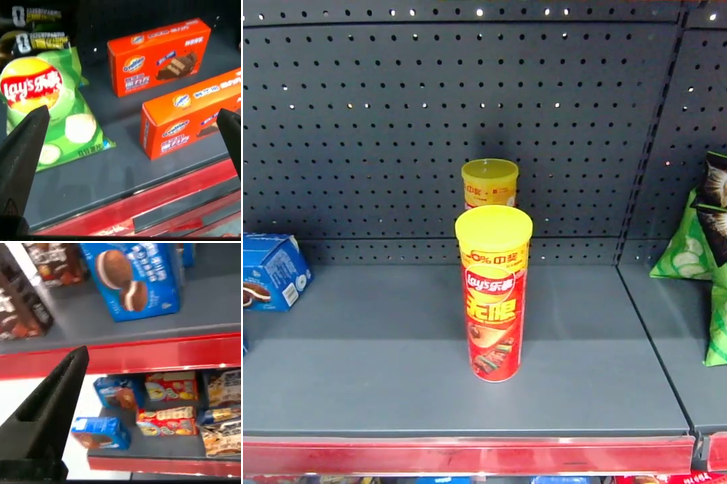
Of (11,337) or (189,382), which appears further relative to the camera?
(189,382)

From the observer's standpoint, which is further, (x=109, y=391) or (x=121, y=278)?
(x=109, y=391)

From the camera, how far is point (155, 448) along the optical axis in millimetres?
564

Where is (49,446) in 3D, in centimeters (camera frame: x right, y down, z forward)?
(-2.6, 3.0, 8.5)

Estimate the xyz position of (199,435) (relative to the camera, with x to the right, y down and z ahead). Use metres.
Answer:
(0.205, 0.190, 0.543)

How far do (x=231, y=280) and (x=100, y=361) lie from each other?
21.5cm

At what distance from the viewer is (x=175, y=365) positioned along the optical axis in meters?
0.254

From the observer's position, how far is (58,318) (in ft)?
1.208

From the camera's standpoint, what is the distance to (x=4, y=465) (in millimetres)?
68

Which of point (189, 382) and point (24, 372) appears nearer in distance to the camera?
point (24, 372)

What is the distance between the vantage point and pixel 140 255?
22.9 centimetres

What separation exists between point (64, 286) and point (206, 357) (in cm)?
33.8

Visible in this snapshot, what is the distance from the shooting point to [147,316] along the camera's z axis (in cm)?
28.5

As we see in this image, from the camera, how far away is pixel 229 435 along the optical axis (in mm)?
433

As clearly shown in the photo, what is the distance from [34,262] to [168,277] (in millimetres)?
309

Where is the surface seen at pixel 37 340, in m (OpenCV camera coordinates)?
(-0.117, -0.033, 0.339)

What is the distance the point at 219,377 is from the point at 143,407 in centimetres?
24.2

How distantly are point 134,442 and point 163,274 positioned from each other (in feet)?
1.559

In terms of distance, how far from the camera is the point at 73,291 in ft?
1.404

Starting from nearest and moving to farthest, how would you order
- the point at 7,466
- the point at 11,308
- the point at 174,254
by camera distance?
the point at 7,466, the point at 174,254, the point at 11,308

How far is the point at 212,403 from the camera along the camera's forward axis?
53.6 cm

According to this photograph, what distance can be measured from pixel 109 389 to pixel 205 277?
1.315ft

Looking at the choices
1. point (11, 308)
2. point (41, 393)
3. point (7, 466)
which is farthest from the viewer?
point (11, 308)
